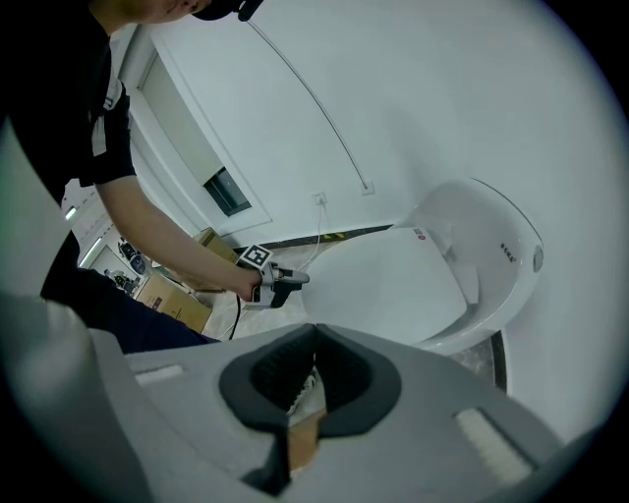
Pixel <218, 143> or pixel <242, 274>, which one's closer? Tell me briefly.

It looks like pixel <242, 274> is nearer.

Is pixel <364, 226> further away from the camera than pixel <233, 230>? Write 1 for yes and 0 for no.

0

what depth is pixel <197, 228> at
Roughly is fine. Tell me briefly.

Looks like 211 centimeters.

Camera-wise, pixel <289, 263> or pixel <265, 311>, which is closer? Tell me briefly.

Should be pixel <265, 311>.

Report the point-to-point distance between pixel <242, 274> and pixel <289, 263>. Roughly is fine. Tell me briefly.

Roughly 103 centimeters.

